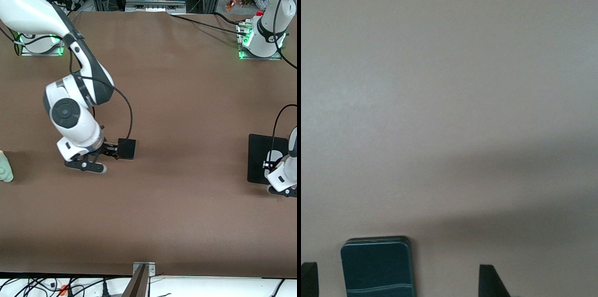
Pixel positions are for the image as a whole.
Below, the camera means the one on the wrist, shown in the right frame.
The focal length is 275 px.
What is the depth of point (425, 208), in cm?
28.1
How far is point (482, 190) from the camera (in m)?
0.273
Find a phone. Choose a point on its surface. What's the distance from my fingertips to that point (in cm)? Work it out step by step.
Where the fingertips would meet: at (400, 271), depth ≈ 16.4 cm
Phone: at (380, 277), depth ≈ 28.2 cm
Forward = object depth - fingertip depth = 28.2 - 16.4 = 11.8 cm
Right of the fingertips ≈ -2.9 cm
Down from the fingertips ≈ 5.0 cm
Straight-line distance = √(forward² + right² + down²) = √(11.8² + (-2.9)² + 5.0²) = 13.1 cm
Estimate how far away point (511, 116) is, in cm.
26.1
